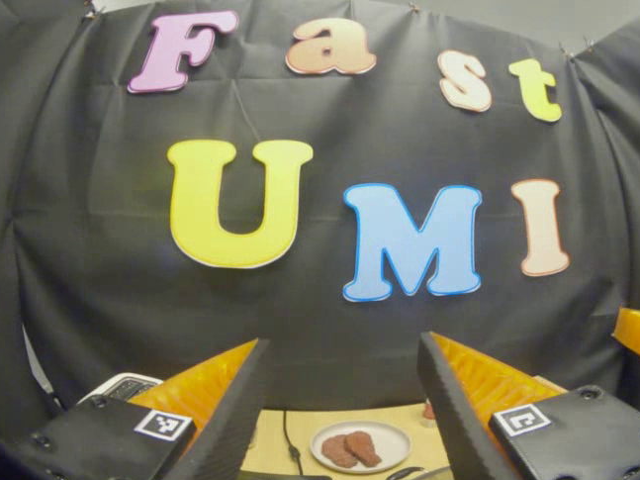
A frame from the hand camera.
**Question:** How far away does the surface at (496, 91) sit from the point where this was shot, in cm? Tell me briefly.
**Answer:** The surface at (496, 91) lies at roughly 76.1 cm from the camera.

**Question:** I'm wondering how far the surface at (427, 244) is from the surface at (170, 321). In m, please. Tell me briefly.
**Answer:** The distance from the surface at (170, 321) to the surface at (427, 244) is 0.656 m.

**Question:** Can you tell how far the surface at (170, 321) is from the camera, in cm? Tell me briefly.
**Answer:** From where the picture was taken, the surface at (170, 321) is about 68.5 cm away.

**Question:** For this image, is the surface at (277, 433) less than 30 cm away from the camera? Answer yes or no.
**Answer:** no

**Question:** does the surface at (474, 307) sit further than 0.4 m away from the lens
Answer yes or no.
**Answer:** yes

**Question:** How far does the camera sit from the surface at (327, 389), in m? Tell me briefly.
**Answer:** The surface at (327, 389) sits 0.736 m from the camera.

